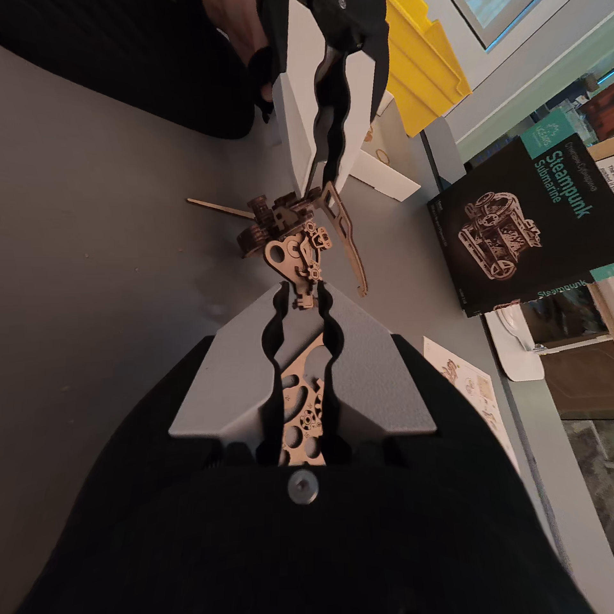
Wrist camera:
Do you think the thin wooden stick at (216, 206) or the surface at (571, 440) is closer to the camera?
thin wooden stick at (216, 206)

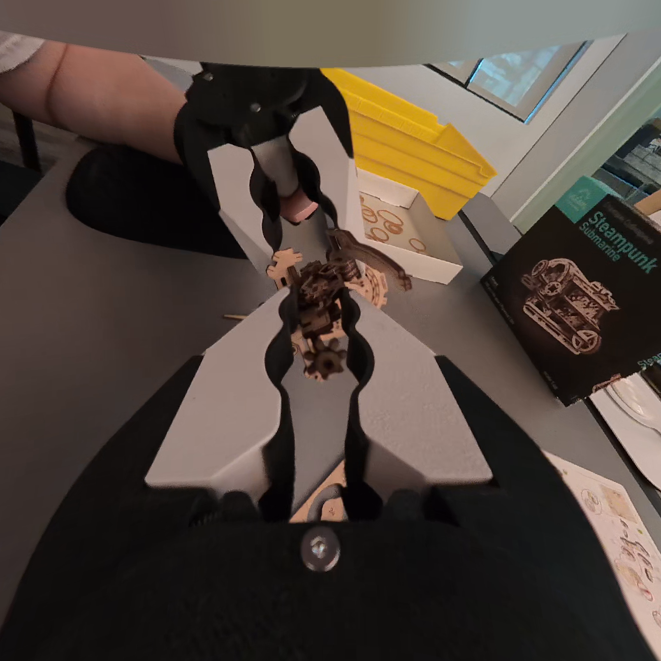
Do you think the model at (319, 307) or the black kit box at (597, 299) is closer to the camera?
model

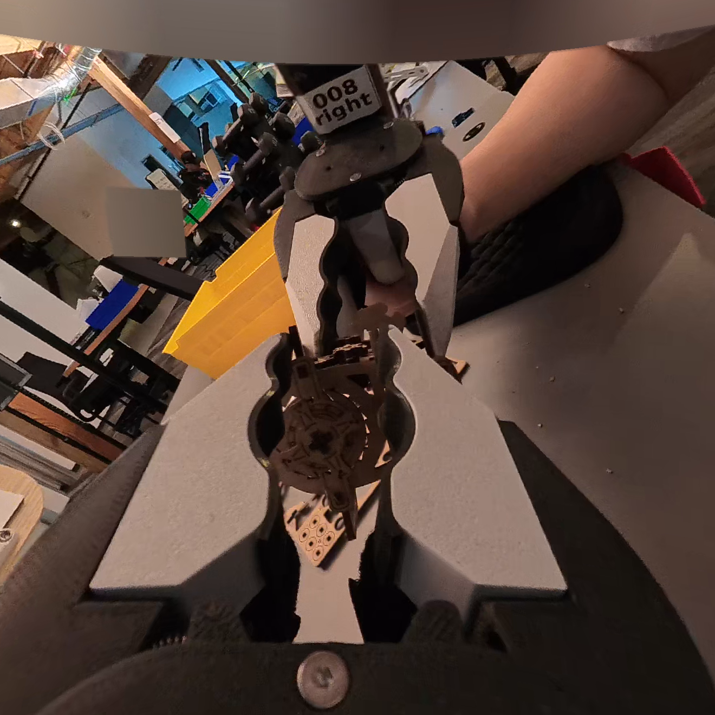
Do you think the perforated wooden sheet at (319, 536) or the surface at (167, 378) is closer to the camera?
perforated wooden sheet at (319, 536)

